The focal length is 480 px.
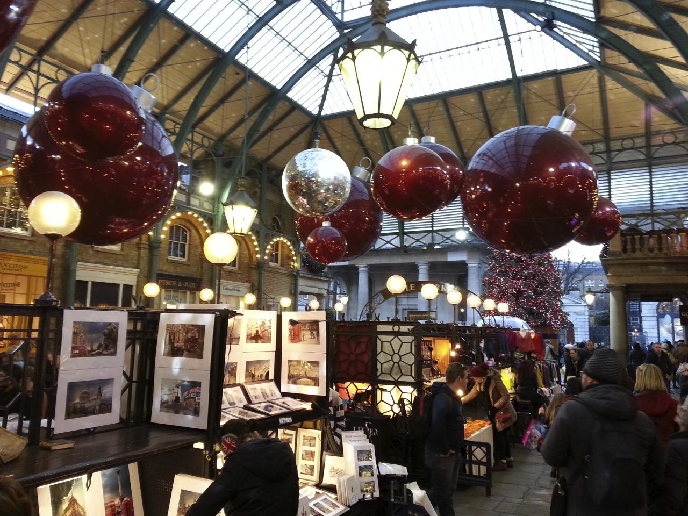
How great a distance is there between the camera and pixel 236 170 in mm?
16328

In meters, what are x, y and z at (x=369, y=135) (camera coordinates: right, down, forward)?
(1.04, -4.96, 19.36)

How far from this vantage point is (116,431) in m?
2.48

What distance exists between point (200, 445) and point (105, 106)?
177 centimetres

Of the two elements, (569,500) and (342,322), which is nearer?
(569,500)

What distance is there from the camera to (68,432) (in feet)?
7.27

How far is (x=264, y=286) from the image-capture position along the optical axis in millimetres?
18656

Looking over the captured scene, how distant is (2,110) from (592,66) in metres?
15.6

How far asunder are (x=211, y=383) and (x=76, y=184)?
47.6 inches

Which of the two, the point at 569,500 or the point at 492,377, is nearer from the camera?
the point at 569,500

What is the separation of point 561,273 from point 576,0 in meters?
10.8

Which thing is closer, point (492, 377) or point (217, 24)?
point (492, 377)

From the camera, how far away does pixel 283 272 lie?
1991 cm

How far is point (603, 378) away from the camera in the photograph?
2.40 metres

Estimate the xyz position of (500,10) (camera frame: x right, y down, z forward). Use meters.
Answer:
(4.28, -6.77, 13.05)

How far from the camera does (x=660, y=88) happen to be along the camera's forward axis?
10.4 m

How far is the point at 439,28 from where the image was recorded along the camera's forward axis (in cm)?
1459

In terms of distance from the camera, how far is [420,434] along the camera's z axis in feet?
13.4

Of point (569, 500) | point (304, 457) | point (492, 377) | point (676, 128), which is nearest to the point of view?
point (569, 500)

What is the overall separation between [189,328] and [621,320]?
36.1ft

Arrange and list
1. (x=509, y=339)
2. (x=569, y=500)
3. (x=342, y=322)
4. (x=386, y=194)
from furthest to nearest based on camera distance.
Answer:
(x=509, y=339) → (x=342, y=322) → (x=386, y=194) → (x=569, y=500)

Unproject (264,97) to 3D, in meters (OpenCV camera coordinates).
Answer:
(-2.63, -5.33, 15.86)

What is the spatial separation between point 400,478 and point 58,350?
2.54 meters
